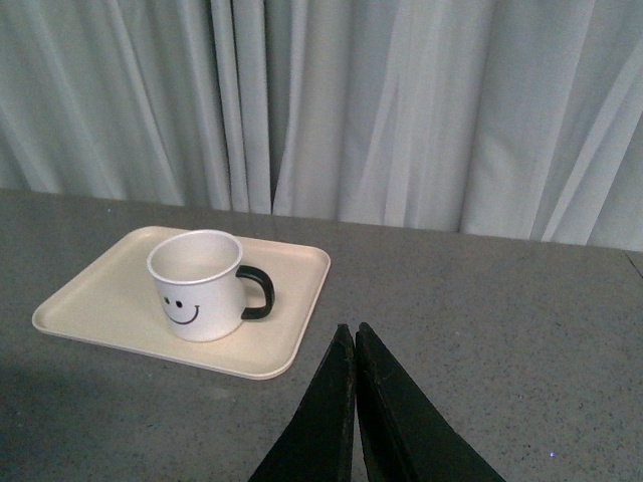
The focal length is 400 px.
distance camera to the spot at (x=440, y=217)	0.63 m
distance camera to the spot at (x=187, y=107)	0.61 m
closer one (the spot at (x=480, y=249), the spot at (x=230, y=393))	the spot at (x=230, y=393)
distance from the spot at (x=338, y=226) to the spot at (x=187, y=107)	0.30 m
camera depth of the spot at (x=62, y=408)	0.36 m
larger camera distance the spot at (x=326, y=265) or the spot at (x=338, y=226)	the spot at (x=338, y=226)
